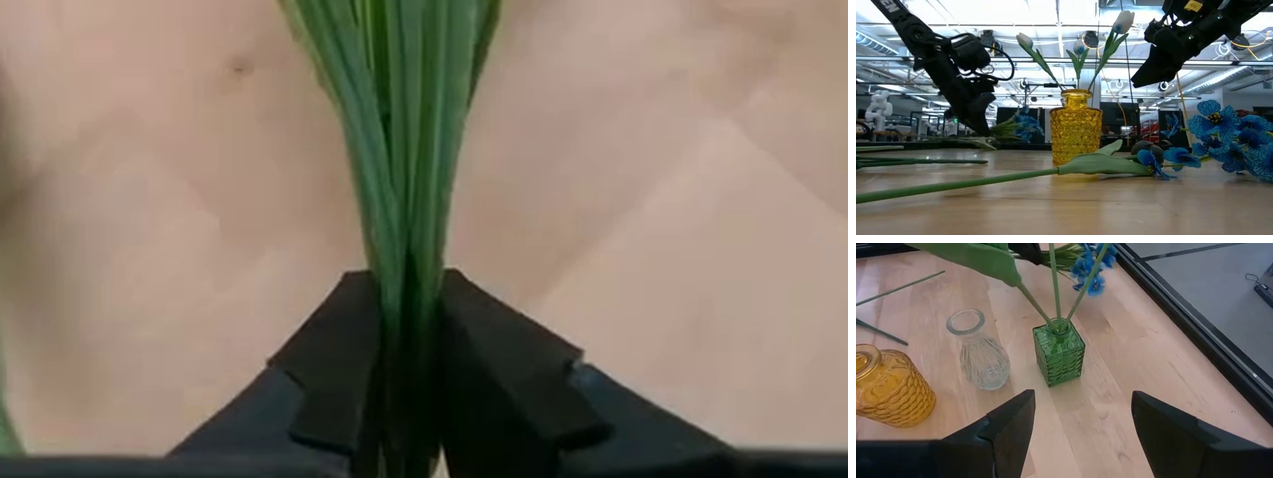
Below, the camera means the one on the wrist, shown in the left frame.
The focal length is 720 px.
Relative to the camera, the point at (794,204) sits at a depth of 7 in.
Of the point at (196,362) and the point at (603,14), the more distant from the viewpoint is the point at (603,14).
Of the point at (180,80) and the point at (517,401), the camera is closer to the point at (517,401).
